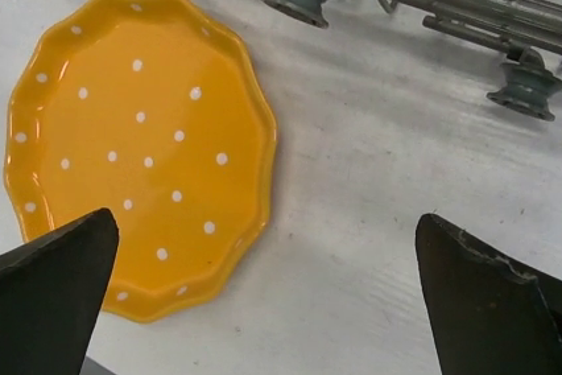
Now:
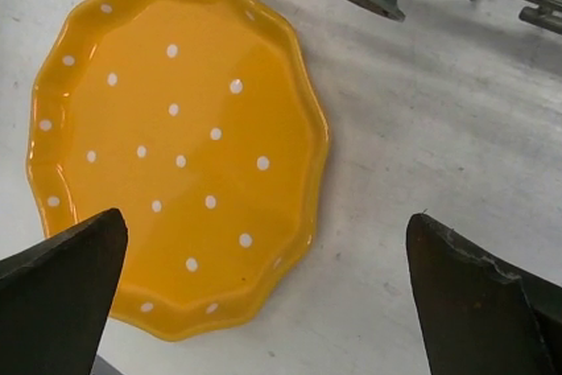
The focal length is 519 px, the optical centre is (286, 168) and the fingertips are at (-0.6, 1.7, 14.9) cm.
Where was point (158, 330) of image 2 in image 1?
[133, 315]
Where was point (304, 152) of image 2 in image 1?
[257, 147]
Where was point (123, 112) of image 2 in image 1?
[94, 122]
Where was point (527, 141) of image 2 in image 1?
[439, 126]
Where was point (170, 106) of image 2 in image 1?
[137, 114]
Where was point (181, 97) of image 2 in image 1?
[146, 105]
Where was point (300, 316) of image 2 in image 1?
[259, 291]
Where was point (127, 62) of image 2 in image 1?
[96, 77]
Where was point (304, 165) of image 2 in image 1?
[257, 159]
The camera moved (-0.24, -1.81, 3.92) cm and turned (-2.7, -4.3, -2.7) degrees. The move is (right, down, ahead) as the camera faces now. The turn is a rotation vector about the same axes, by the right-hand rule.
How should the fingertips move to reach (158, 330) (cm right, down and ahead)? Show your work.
In image 1: (133, 315)
Lens distortion: small
Corrected for the turn = (133, 315) rotated by (2.7, 4.3, 2.7) degrees = (170, 280)
Parallax in y = 280 - 330 = -50 px
Pixels from centre = 280 - 168 = 112 px
Depth = (focal length × move down - pixels from centre × move ahead) / parallax = (519 × (-1.81) - 112 × 3.92) / (-50) = (-939.39 - 439.04) / (-50) = -1378.43 / (-50) = 27.6 cm
Right of the camera = (x - centre x) × depth / focal length = (158 - 286) × 27.6 / 519 = -6.8 cm
Down from the camera = (y - centre y) × depth / focal length = (330 - 168) × 27.6 / 519 = 8.6 cm
Offset = (right, down, depth) - fingertips = (-6.8, 8.6, 27.6) - (-0.6, 1.7, 14.9) = (-6.2, 6.9, 12.7) cm
Would the fingertips close on that exact spot? no
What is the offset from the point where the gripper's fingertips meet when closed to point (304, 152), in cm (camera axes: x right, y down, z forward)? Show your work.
In image 1: (257, 147)
Lens distortion: small
Corrected for the turn = (257, 147) rotated by (2.7, 4.3, 2.7) degrees = (298, 122)
Parallax in y = 122 - 152 = -30 px
Pixels from centre = 122 - 168 = -46 px
Depth = (focal length × move down - pixels from centre × move ahead) / parallax = (519 × (-1.81) - (-46) × 3.92) / (-30) = (-939.39 - (-180.32)) / (-30) = -759.07 / (-30) = 25.3 cm
Right of the camera = (x - centre x) × depth / focal length = (304 - 286) × 25.3 / 519 = 0.9 cm
Down from the camera = (y - centre y) × depth / focal length = (152 - 168) × 25.3 / 519 = -0.8 cm
Offset = (right, down, depth) - fingertips = (0.9, -0.8, 25.3) - (-0.6, 1.7, 14.9) = (1.5, -2.5, 10.4) cm
Would the fingertips close on that exact spot? no
